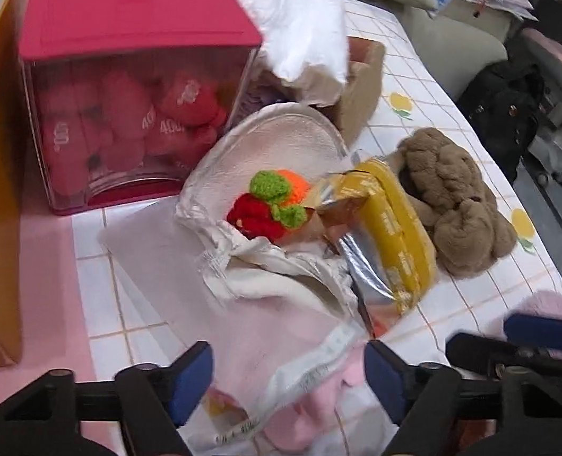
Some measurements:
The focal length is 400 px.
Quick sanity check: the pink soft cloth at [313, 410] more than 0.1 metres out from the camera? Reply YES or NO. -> YES
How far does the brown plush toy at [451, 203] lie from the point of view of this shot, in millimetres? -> About 310 millimetres
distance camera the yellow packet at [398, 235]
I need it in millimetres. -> About 247 millimetres
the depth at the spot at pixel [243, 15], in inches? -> About 8.0 inches
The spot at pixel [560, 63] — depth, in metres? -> About 1.064 metres
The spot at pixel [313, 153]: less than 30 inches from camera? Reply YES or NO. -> YES
